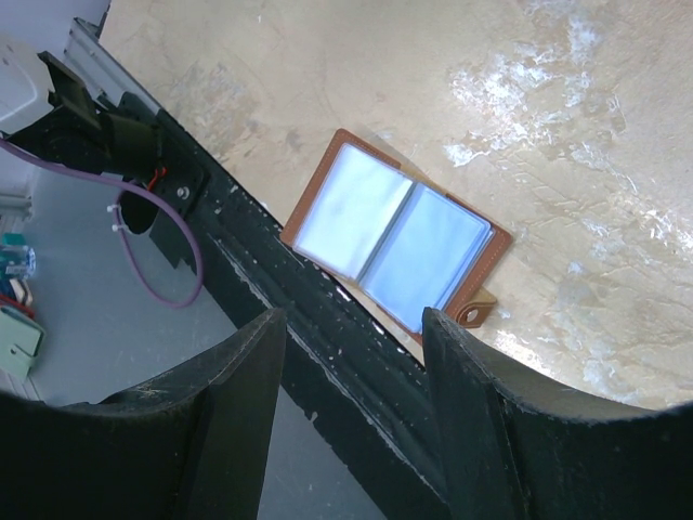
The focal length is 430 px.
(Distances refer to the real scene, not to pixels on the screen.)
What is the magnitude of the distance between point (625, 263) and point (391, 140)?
0.607ft

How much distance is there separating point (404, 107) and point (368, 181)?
67mm

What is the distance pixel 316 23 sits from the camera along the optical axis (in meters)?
0.376

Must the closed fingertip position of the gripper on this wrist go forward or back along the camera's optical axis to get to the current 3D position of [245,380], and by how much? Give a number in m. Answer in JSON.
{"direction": "back", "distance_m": 0.052}

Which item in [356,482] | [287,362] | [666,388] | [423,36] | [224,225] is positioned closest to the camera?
[666,388]

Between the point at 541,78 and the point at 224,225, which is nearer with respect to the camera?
the point at 541,78

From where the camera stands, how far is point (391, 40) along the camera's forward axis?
33.6cm

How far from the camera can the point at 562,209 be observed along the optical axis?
270 mm

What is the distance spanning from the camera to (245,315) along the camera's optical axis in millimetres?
416

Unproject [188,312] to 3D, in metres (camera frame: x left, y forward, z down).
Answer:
(0.181, 0.464, 0.050)

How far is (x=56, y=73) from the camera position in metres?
0.372

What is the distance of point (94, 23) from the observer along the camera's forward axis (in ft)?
2.013

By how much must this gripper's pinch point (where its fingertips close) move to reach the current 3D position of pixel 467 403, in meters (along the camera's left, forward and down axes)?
(-0.025, -0.060, 0.011)

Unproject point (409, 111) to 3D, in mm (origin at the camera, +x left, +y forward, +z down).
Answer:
(-42, 327, -120)

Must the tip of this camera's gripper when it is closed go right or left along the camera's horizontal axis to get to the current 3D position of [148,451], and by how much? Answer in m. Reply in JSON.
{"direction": "left", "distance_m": 0.025}

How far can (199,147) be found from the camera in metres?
0.462

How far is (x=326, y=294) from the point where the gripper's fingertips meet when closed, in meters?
0.221

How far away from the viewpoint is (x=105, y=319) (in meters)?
0.559

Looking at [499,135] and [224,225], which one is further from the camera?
[224,225]

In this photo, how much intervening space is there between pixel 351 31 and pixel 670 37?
8.92 inches

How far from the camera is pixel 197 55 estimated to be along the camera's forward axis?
1.524 ft

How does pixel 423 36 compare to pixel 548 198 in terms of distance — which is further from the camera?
pixel 423 36

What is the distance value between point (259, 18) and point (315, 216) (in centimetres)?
23.0

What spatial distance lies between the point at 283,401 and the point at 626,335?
0.280 meters

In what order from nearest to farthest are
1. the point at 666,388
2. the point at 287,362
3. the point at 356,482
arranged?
the point at 666,388
the point at 356,482
the point at 287,362

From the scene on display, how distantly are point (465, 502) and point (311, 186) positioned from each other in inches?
10.76

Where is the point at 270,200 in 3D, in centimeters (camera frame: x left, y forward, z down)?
(8.1, 40.7, -6.3)
